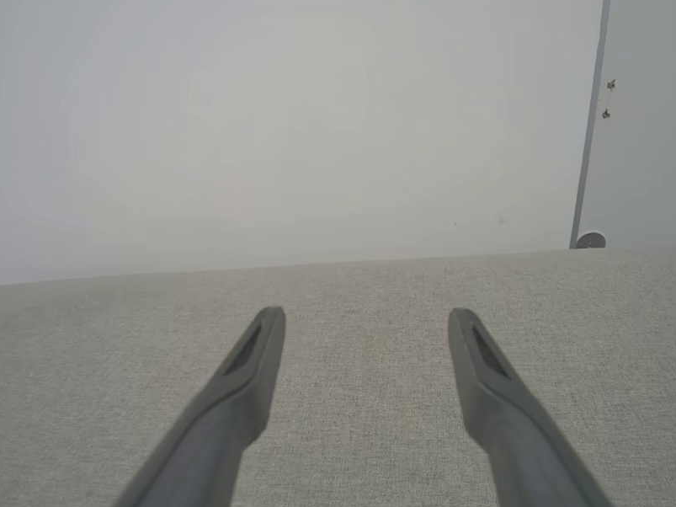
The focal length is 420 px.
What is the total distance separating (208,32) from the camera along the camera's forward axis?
0.518 m

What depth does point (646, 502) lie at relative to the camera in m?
0.185

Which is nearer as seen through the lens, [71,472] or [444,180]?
[71,472]

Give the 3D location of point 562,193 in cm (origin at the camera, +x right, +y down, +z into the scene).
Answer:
(30.6, -8.2, 55.1)

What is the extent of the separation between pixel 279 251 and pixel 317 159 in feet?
0.516

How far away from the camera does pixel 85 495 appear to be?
0.235m

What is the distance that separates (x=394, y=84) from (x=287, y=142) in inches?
6.31

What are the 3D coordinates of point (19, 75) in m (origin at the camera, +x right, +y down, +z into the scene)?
(-0.433, -0.243, 0.574)

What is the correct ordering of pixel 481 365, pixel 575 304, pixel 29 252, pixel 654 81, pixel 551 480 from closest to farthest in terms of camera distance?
pixel 551 480 → pixel 481 365 → pixel 575 304 → pixel 654 81 → pixel 29 252

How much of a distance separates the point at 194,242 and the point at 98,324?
11.10 inches

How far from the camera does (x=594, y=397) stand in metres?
0.239

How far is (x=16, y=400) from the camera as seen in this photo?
12.32 inches

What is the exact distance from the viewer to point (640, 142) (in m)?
0.530

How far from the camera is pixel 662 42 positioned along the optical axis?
1.548ft

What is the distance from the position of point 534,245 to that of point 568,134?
0.524 feet

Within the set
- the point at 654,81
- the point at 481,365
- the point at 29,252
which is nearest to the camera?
the point at 481,365

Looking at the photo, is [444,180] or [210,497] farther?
[444,180]

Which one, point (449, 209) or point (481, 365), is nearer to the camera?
point (481, 365)

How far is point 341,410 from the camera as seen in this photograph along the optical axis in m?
0.256

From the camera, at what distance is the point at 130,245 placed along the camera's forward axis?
0.676m

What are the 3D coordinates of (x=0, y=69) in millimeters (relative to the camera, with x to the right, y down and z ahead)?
(-460, -251, 573)

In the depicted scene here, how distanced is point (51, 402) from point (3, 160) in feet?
1.667

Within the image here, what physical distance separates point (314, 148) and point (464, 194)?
0.215 m
